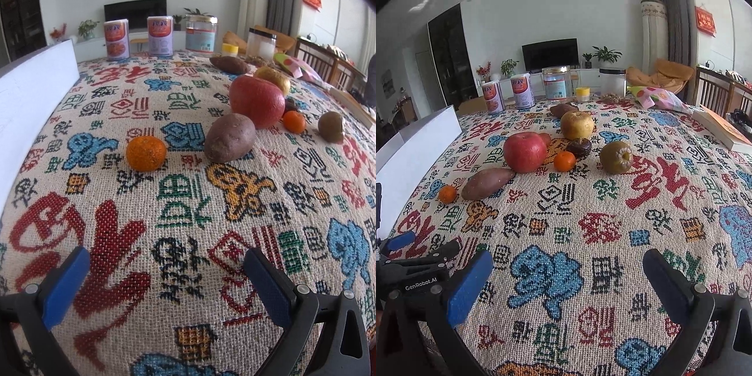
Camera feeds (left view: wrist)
i need the depth for the mandarin seen at column 146, row 152
Report lengths in cm.
approximately 13.8 cm

Estimate the camera's range to the sweet potato seen at column 228, row 137. Report lengths in cm.
approximately 13.9 cm

What's farther from the viewpoint: the surface at column 305, row 185 or the worktop seen at column 199, row 207?
the surface at column 305, row 185

Please determine whether the surface at column 115, row 291 is closer to the camera than the surface at column 273, row 198.
yes

How much distance separates the camera from the surface at column 61, row 227? Report lengths in cm.
approximately 11.3 cm

Estimate the distance between the camera and the surface at column 149, row 111. Report lengths in cm.
approximately 21.3 cm

